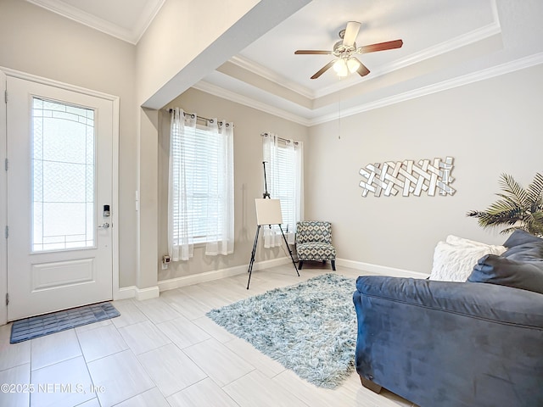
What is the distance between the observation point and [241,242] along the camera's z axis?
443 centimetres

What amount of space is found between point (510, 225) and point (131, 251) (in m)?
4.94

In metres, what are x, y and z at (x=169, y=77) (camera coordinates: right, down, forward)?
(-1.04, -1.28, 2.54)

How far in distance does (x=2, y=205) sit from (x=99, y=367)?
1922mm

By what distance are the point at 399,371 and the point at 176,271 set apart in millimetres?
3076

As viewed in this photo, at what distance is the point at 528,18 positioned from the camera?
2.42 m

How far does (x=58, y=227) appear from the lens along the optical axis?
109 inches

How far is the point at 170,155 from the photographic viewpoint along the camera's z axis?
3.56m

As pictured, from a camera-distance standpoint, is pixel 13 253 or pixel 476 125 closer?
pixel 13 253

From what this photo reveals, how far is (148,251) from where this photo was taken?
10.6 feet

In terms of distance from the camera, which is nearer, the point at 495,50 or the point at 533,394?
the point at 533,394

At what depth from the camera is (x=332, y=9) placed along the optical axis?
2725mm

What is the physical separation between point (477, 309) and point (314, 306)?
6.40ft

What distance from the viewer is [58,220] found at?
2771mm

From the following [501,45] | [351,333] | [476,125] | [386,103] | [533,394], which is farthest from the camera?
[386,103]

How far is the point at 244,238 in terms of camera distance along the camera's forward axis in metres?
4.47

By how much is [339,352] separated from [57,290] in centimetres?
306

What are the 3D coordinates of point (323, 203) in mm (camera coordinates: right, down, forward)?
(1114, 9, 5324)

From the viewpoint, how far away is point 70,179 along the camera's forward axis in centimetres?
284

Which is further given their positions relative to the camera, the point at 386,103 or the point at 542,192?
the point at 386,103

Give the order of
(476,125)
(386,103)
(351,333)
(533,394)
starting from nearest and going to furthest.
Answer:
(533,394)
(351,333)
(476,125)
(386,103)

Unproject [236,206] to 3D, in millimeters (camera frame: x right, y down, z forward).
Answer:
(-614, 52, 4352)

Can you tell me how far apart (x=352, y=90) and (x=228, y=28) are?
313cm
